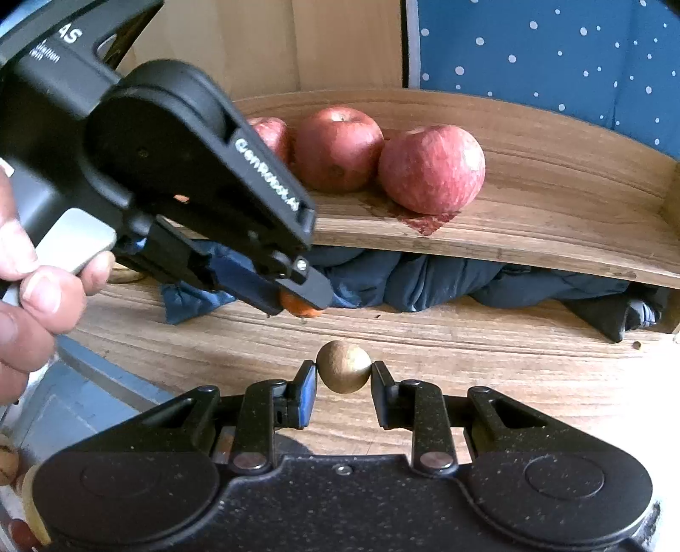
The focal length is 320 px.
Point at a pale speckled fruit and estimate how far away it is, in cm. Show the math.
Position in the image: (343, 364)
Edge pixels: (336, 392), (349, 343)
Apparent size = √((349 - 336)² + (392 - 343)²) = 51 px
True size ≈ 2.4 cm
Distance = focal length · true size / apparent size = 320 · 2.4 / 51 = 15.1 cm
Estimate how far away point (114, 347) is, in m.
0.220
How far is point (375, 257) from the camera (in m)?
0.220
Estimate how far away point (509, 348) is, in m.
0.201
